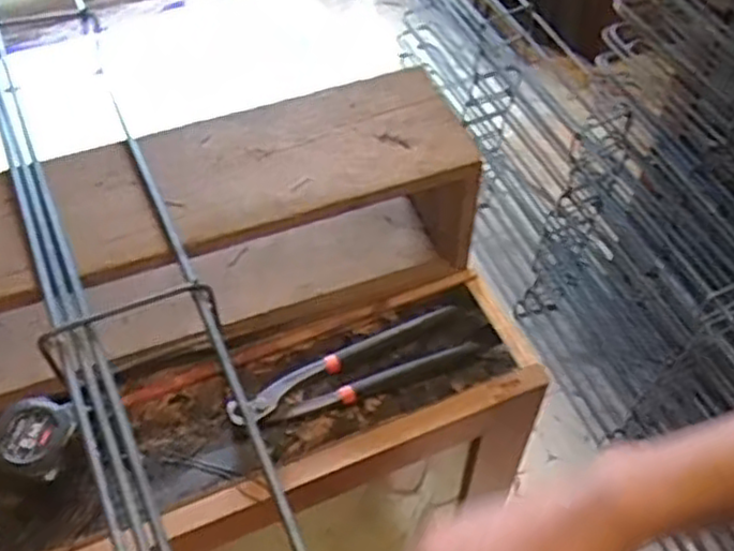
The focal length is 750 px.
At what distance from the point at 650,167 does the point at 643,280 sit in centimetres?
20.3

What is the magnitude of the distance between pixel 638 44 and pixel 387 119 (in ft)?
2.941

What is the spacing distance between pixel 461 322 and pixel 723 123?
2.304ft

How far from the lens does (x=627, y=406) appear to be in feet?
4.958

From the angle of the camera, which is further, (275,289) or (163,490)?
(275,289)

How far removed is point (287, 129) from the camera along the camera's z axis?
63.5cm

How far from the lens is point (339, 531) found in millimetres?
1316

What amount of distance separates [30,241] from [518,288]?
1.383m

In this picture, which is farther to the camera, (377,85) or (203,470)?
(377,85)

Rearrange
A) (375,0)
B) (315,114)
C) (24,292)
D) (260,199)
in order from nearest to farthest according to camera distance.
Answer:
1. (24,292)
2. (260,199)
3. (315,114)
4. (375,0)

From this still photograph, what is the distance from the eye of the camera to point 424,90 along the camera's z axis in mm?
659

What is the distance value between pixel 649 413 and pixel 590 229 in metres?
0.373

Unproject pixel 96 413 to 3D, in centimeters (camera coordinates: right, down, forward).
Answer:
(-17.1, 8.7, 47.7)

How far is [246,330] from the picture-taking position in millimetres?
676

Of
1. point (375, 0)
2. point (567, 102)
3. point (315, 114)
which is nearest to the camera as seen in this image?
point (315, 114)

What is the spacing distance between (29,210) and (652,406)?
3.962 feet

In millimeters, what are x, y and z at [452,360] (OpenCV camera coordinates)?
(76, 75, 664)

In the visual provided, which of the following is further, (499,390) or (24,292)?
(499,390)

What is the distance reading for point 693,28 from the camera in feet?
4.032

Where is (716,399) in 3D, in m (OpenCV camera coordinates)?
(0.592, 0.210, 1.276)

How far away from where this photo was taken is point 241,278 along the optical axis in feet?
2.317

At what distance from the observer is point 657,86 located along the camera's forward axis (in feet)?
4.598

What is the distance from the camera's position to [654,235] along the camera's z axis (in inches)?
51.71
